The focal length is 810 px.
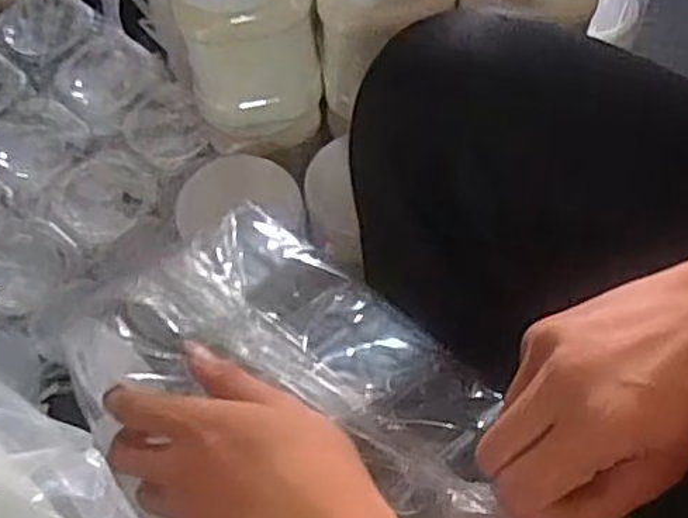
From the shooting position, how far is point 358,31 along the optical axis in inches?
21.85

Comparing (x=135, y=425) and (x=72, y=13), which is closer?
(x=135, y=425)

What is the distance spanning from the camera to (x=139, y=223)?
0.77m

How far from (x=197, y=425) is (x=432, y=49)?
219 mm

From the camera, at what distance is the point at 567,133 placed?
1.358 ft

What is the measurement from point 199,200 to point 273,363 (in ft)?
0.76

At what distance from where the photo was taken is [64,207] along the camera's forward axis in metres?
0.78

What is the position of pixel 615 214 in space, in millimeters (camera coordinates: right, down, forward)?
(138, -22, 412)

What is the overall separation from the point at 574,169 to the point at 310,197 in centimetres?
24.8

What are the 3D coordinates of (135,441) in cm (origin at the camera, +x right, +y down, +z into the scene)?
(-10.4, 9.2, 40.6)

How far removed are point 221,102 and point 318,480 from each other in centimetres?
34.8

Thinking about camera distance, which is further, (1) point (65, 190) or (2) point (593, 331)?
(1) point (65, 190)

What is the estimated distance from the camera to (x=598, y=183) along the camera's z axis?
413 millimetres

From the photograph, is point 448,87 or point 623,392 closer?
point 623,392

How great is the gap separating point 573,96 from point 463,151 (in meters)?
0.06

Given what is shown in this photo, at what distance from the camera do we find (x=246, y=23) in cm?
55.3

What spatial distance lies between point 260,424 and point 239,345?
68 millimetres

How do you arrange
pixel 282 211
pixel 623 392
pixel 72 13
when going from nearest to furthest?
pixel 623 392 → pixel 282 211 → pixel 72 13

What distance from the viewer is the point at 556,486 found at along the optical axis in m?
0.31

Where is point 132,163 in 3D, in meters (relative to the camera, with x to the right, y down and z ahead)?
(-0.199, -0.087, 0.805)

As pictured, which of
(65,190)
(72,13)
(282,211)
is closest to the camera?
(282,211)

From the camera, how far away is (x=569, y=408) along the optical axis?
299 millimetres

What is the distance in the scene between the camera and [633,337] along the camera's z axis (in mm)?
310
